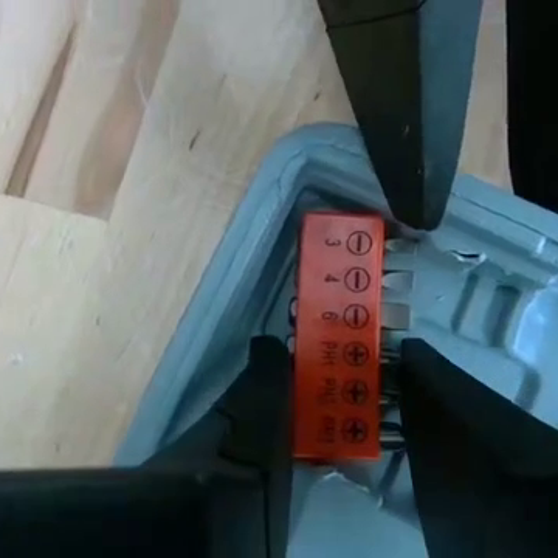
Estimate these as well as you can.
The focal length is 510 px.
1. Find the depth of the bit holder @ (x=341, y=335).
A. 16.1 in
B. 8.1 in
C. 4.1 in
C
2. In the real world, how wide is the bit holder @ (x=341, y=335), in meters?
0.018 m
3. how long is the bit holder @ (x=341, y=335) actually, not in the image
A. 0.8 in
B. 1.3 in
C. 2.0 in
C
